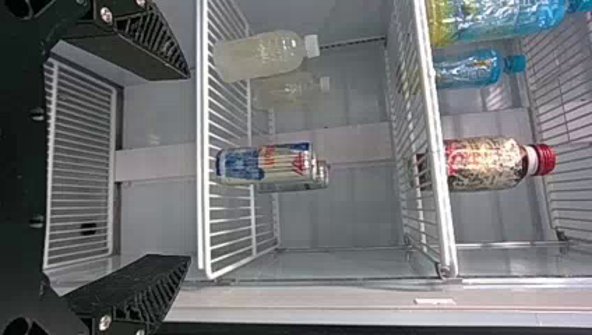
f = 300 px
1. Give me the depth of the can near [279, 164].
About 39.4 centimetres
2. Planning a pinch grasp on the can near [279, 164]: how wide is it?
About 4.9 centimetres
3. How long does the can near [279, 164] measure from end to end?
About 13.1 centimetres
